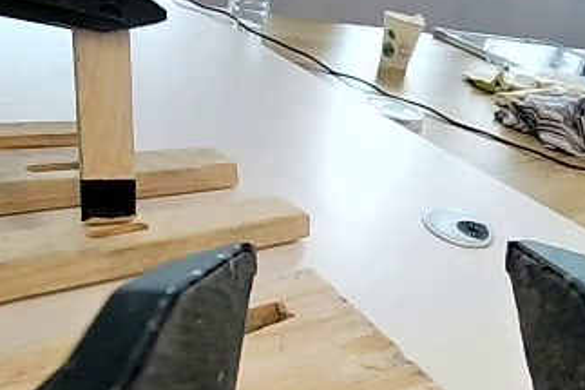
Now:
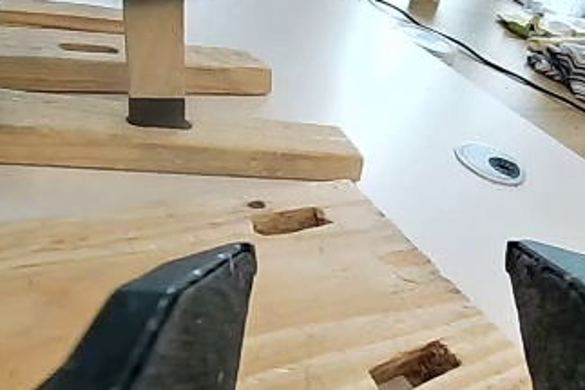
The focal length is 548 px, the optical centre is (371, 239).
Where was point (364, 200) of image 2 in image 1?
[327, 287]
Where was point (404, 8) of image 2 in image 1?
[372, 80]
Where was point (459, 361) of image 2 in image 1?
out of view
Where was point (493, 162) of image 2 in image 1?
[461, 226]
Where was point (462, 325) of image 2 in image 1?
out of view
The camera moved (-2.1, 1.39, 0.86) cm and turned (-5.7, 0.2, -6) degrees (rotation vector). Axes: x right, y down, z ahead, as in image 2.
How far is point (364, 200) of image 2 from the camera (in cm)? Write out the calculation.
In image 1: (327, 287)
Lens distortion: small
With the camera's turn undone = (327, 287) rotated by (5.7, -0.2, 6) degrees = (323, 228)
Parallax in x = 323 - 364 = -41 px
Pixels from centre = 323 - 371 = -48 px
Depth = (focal length * move right - pixels from centre * move ahead) / parallax = (548 * (-2.1) - (-48) * 0.86) / (-41) = (-1150.8 - (-41.28)) / (-41) = -1109.52 / (-41) = 27.1 cm
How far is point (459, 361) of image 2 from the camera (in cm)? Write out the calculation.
In image 1: out of view, so can't triangulate
Estimated depth ~ 19.9 cm
